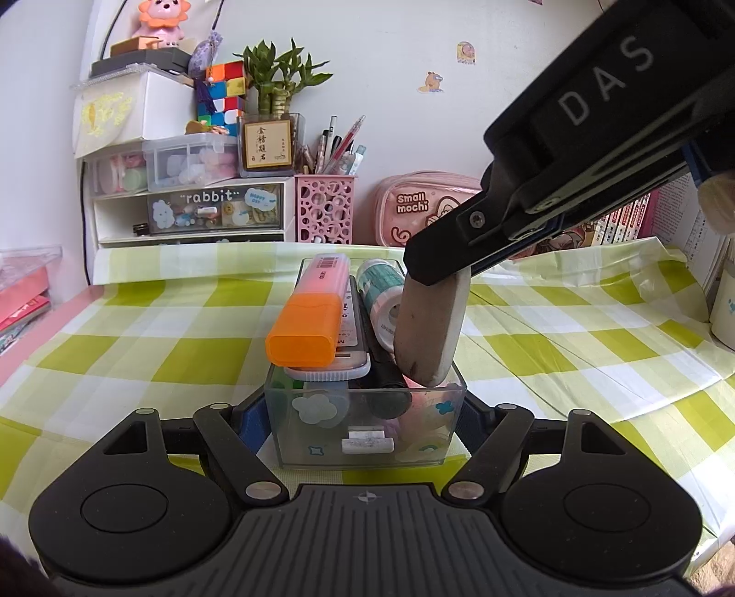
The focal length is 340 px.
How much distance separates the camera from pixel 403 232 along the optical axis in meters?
0.394

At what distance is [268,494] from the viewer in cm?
5.8

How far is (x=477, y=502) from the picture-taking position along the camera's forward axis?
5.5 centimetres

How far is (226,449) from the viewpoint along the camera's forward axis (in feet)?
0.236

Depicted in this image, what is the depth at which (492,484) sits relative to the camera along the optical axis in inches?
2.37

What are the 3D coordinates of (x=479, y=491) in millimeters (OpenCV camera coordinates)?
(23, 37, 58)

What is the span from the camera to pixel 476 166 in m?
0.451

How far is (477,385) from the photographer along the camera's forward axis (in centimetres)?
18.8

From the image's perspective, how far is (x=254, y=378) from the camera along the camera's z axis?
187 millimetres

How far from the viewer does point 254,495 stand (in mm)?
57
